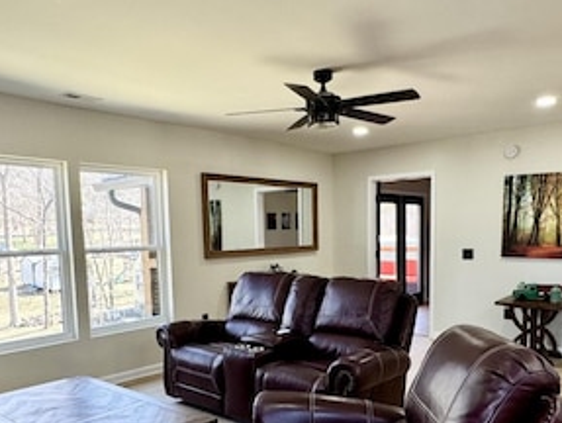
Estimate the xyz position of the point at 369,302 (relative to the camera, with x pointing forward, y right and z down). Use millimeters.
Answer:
(3619, 621, 662)

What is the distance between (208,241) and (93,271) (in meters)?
1.26

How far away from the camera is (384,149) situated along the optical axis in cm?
670

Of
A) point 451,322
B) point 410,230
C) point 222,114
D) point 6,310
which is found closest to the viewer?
point 6,310

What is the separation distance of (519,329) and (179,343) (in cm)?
357

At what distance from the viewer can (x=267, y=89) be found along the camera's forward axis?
3987 millimetres

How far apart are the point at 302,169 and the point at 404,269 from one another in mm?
3014

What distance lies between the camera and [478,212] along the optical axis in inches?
230

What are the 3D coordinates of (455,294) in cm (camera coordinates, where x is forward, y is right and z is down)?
(601, 203, 101)

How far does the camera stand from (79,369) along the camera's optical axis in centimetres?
422

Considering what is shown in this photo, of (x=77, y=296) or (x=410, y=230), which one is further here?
(x=410, y=230)

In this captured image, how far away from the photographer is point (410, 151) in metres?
6.44

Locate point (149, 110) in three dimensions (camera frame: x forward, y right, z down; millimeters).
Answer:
(4601, -1114, -814)

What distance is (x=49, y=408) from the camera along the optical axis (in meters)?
2.52

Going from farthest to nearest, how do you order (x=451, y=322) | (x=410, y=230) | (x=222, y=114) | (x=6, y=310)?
1. (x=410, y=230)
2. (x=451, y=322)
3. (x=222, y=114)
4. (x=6, y=310)

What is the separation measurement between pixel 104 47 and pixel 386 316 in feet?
7.86

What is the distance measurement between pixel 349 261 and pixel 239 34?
4.57m

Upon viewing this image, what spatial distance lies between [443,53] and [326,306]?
6.00 feet

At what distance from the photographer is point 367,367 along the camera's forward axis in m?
2.96

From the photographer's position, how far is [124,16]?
2668 mm

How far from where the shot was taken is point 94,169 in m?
4.51

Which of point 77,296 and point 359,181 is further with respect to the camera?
point 359,181

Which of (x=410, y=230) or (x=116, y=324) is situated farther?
(x=410, y=230)
